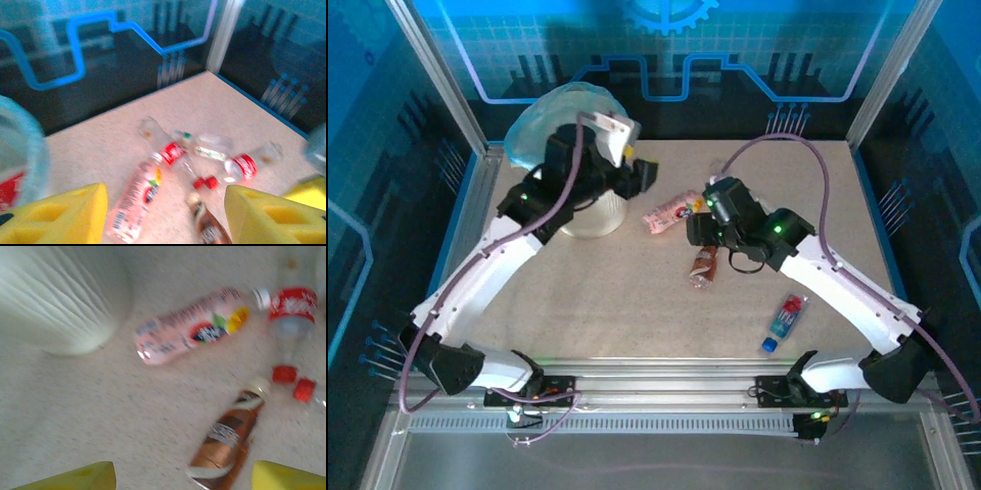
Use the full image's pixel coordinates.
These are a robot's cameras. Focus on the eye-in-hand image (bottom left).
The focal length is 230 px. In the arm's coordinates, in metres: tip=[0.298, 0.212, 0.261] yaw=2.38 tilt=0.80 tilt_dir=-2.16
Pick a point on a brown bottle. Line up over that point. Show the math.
Brown bottle: at (226, 441)
Going straight down, the gripper lands at: (209, 467)
Error right in the image ≈ 0.021 m
Error up in the image ≈ 0.029 m
Image right, in the arm's axes = (cos(yaw), sin(yaw)) = (cos(2.38), sin(2.38)) = (-0.724, 0.690)
Image up, in the arm's axes = (-sin(yaw), cos(yaw)) = (-0.690, -0.724)
Move = error right · image right + error up · image up = 0.021 · (-0.724, 0.690) + 0.029 · (-0.690, -0.724) = (-0.035, -0.007) m
Goal = tip + move = (0.298, 0.212) + (-0.035, -0.007) = (0.263, 0.205) m
Distance to move = √((-0.035)² + (-0.007)²) = 0.036 m
Lined up before moving (within 0.02 m)? 0.036 ≥ 0.02, so no
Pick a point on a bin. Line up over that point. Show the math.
Bin: at (56, 298)
Going straight down, the gripper lands at: (209, 467)
Error right in the image ≈ -0.172 m
Error up in the image ≈ 0.195 m
Image right, in the arm's axes = (cos(yaw), sin(yaw)) = (cos(2.38), sin(2.38)) = (-0.724, 0.690)
Image up, in the arm's axes = (-sin(yaw), cos(yaw)) = (-0.690, -0.724)
Move = error right · image right + error up · image up = -0.172 · (-0.724, 0.690) + 0.195 · (-0.690, -0.724) = (-0.010, -0.260) m
Goal = tip + move = (0.298, 0.212) + (-0.010, -0.260) = (0.288, -0.048) m
Distance to move = √((-0.010)² + (-0.260)²) = 0.260 m
Lined up before moving (within 0.02 m)? 0.260 ≥ 0.02, so no
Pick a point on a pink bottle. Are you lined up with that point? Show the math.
Pink bottle: at (190, 328)
Going straight down, the gripper lands at: (209, 467)
Error right in the image ≈ -0.019 m
Error up in the image ≈ 0.186 m
Image right, in the arm's axes = (cos(yaw), sin(yaw)) = (cos(2.38), sin(2.38)) = (-0.724, 0.690)
Image up, in the arm's axes = (-sin(yaw), cos(yaw)) = (-0.690, -0.724)
Move = error right · image right + error up · image up = -0.019 · (-0.724, 0.690) + 0.186 · (-0.690, -0.724) = (-0.115, -0.148) m
Goal = tip + move = (0.298, 0.212) + (-0.115, -0.148) = (0.183, 0.064) m
Distance to move = √((-0.115)² + (-0.148)²) = 0.187 m
Lined up (within 0.02 m)? 0.187 ≥ 0.02, so no
